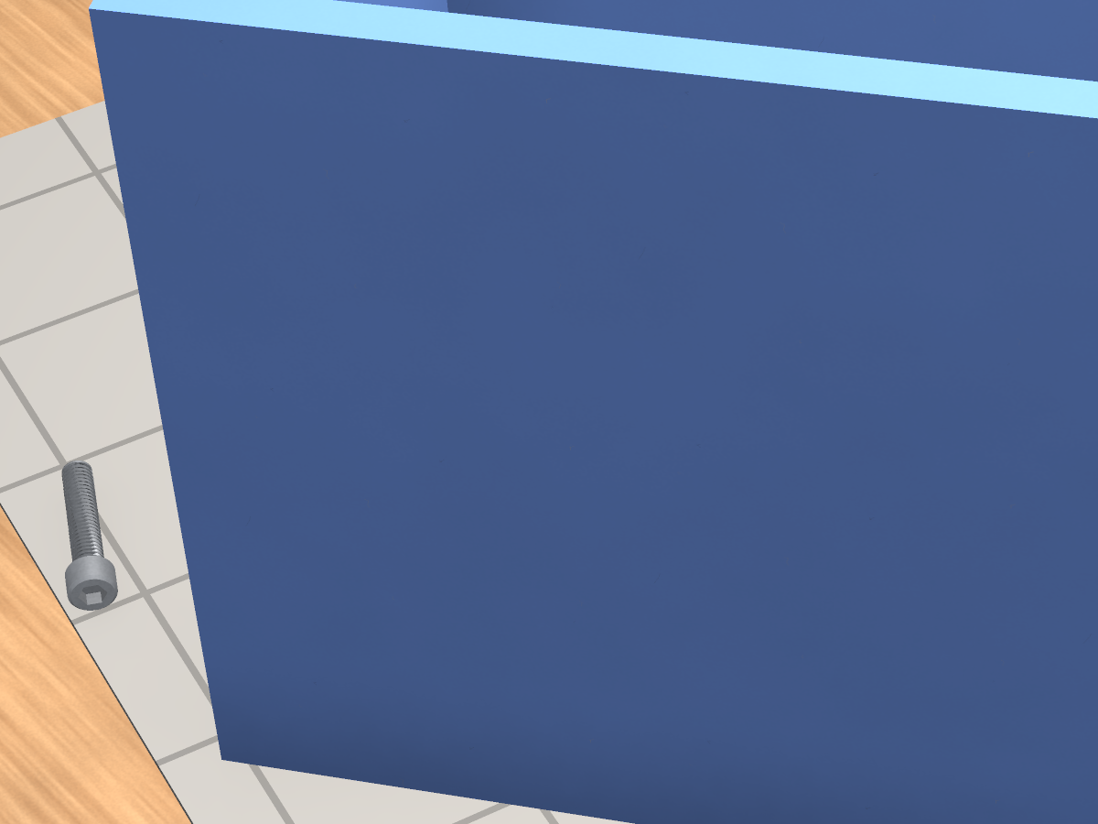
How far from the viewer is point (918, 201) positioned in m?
0.67

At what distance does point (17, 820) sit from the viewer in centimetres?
82.8

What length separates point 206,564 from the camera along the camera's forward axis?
2.588 feet

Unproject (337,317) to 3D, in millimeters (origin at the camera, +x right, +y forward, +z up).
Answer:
(-43, 726, 19)

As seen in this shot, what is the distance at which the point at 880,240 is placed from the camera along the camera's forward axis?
0.68m

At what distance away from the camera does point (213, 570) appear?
790 millimetres

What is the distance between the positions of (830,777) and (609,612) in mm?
65

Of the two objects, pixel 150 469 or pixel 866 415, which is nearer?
pixel 866 415

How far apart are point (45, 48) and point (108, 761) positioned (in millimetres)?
282

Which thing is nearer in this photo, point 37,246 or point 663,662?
point 663,662

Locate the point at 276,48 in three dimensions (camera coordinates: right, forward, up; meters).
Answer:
(-0.052, 0.680, 0.070)

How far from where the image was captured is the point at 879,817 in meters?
0.79

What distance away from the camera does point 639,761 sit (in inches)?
31.47

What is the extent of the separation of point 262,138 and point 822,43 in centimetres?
23.2

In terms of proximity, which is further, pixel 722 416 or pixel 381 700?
pixel 381 700

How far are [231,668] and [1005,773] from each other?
0.582ft

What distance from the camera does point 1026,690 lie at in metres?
0.75
